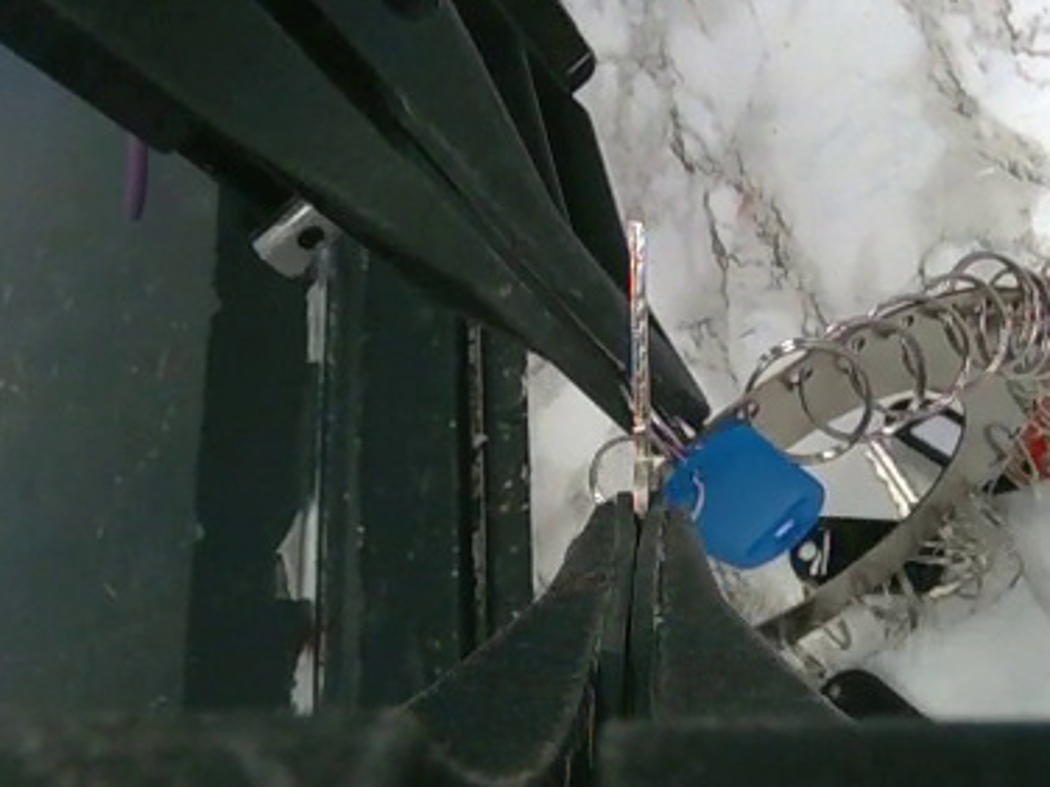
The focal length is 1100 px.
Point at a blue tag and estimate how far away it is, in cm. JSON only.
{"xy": [749, 495], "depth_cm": 17.5}
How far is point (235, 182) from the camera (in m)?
0.210
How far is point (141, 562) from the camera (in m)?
0.446
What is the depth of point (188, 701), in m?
0.413
